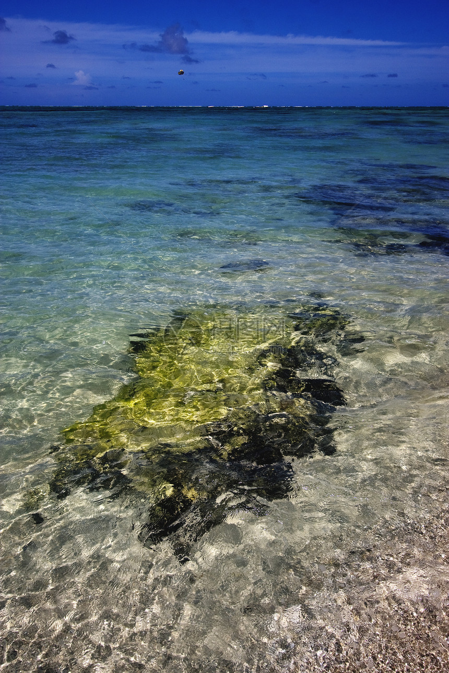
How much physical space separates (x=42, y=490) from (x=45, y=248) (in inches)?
279

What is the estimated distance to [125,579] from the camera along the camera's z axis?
2568 mm

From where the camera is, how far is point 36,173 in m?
17.7

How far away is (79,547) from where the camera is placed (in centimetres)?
278

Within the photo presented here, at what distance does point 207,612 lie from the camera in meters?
2.37

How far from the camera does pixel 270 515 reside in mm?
2928

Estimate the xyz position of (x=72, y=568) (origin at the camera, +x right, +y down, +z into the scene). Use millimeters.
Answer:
(-910, 1393, 2648)

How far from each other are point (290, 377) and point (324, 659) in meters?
2.71

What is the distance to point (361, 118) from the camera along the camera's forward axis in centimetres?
6350

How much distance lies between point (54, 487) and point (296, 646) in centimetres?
200

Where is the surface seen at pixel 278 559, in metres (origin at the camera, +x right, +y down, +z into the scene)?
(0.32, 1.33, 2.63)

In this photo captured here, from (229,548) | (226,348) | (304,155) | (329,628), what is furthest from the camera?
(304,155)

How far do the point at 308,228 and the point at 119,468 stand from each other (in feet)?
28.8

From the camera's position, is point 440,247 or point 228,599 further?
point 440,247

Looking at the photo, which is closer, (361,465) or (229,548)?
(229,548)

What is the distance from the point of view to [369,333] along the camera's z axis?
5559 mm

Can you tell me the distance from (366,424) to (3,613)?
9.59 ft

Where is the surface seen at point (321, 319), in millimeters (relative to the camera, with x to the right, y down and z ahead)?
(1303, -228, 5938)

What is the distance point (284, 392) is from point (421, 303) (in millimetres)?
3355

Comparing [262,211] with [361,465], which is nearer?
[361,465]

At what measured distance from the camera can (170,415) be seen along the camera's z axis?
13.3 feet

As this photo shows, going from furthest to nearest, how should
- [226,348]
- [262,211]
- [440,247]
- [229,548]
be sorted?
[262,211]
[440,247]
[226,348]
[229,548]

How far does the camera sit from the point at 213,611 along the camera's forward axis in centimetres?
237
